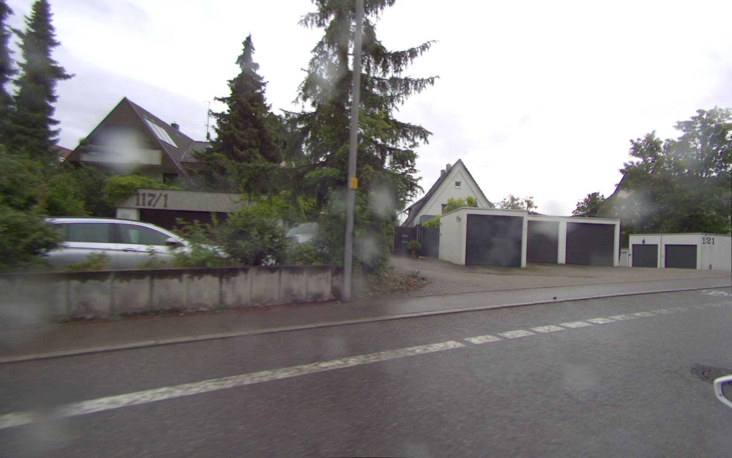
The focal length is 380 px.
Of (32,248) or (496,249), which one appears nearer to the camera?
(32,248)

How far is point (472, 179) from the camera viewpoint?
35524mm

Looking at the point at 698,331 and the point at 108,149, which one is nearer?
the point at 698,331

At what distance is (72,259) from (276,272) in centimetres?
345

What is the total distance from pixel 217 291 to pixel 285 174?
404 centimetres

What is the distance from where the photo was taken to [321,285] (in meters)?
7.07

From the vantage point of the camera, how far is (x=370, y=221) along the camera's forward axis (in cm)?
794

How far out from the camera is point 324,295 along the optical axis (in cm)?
714

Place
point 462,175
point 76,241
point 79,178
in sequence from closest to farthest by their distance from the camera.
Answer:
point 76,241, point 79,178, point 462,175

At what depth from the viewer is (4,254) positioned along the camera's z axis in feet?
17.0

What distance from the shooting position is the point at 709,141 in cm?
3182

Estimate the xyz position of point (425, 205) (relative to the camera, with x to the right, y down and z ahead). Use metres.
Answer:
(5.31, -2.33, 35.43)

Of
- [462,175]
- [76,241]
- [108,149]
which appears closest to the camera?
[76,241]

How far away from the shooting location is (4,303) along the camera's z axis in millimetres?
4873

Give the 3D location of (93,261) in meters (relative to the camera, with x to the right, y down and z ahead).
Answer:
(-4.14, 0.43, 5.66)

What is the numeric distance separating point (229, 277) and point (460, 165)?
105 ft

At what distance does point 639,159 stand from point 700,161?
22.6 feet

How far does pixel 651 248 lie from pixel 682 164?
8.45 meters

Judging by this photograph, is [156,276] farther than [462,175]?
No

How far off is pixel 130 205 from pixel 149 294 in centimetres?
1113

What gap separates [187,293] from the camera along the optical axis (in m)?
5.98

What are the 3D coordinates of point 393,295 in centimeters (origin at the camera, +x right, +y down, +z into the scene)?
(51, 127, 778)

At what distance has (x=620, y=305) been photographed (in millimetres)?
7489
